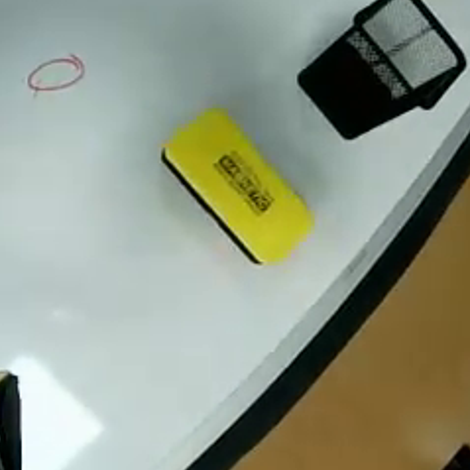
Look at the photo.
- Is it wrong to say the yellow eraser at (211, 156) isn't to the left of the faint small red trace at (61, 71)?
- No.
- Pushing the faint small red trace away from the yellow eraser: right or left, camera view?
- Left.
